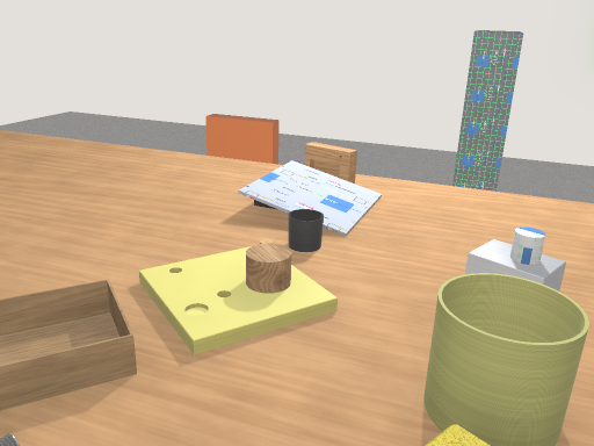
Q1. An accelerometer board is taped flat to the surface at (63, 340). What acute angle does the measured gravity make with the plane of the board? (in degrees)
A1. 90

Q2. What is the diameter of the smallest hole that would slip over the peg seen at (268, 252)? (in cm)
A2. 3.9

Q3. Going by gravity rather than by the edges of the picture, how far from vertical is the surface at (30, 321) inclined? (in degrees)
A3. 0

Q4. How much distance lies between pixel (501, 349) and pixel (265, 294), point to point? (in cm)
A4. 21.3

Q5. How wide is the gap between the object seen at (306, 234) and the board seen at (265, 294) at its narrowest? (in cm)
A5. 3.3

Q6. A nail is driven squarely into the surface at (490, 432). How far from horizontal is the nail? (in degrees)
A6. 0

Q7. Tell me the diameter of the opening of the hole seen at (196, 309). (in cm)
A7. 1.8

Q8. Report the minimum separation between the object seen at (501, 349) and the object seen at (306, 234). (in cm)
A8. 21.7

